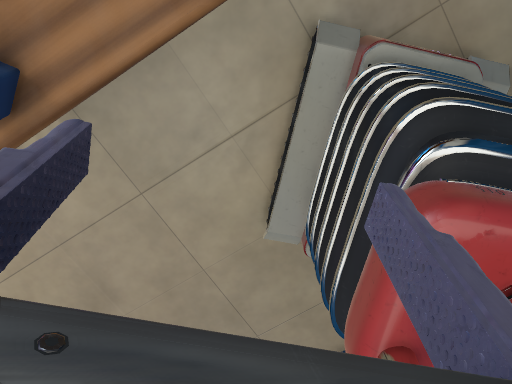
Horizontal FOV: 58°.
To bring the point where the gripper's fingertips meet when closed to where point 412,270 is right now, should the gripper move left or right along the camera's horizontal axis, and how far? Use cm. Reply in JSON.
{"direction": "right", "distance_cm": 6.4}

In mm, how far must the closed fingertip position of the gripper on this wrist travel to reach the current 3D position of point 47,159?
81

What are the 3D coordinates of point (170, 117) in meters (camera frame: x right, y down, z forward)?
(-0.243, -0.212, 1.314)

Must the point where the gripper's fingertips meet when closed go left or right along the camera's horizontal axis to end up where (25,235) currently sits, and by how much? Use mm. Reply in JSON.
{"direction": "left", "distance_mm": 63}

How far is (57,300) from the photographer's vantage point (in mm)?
1553

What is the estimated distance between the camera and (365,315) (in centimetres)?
61.0

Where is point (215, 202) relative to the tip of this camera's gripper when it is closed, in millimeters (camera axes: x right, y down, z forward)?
(-116, 39, 1216)

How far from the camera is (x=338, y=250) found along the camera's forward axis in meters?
0.90

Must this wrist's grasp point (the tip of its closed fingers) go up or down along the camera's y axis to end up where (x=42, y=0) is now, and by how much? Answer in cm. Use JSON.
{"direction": "up", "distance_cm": 18.1}

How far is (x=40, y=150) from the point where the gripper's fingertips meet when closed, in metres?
0.08

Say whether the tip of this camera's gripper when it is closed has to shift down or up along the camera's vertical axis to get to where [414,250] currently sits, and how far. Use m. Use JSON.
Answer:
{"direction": "down", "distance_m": 0.027}

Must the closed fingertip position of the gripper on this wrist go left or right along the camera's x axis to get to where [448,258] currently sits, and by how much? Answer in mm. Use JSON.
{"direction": "right", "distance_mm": 72}

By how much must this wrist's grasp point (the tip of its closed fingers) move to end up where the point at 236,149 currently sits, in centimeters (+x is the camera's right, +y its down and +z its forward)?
(-4.8, -11.8, 114.9)

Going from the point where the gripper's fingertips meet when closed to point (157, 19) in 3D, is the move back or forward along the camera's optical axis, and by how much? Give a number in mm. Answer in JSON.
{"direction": "forward", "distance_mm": 254}

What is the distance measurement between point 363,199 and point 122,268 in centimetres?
98.3

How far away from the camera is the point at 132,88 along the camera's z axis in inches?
50.33

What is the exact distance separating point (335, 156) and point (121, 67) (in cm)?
61.7

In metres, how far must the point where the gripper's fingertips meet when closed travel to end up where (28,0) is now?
0.37

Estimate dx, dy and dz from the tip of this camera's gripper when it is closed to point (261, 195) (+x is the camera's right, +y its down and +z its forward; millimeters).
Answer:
(26, 17, 1211)
